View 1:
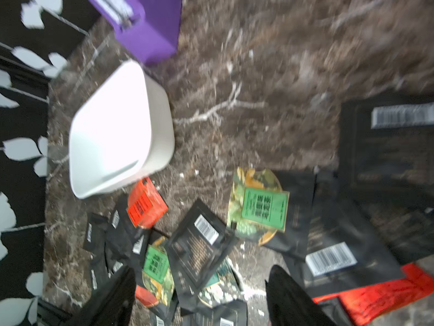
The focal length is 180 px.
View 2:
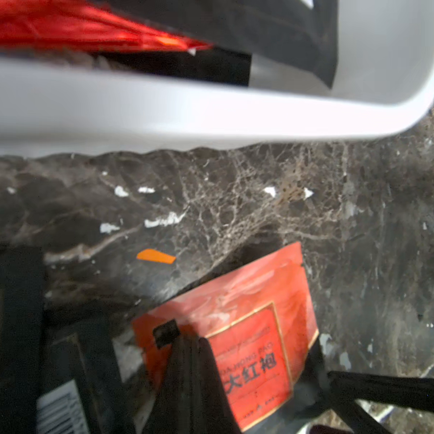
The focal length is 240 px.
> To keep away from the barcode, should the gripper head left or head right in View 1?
Left
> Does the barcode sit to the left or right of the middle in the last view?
Left
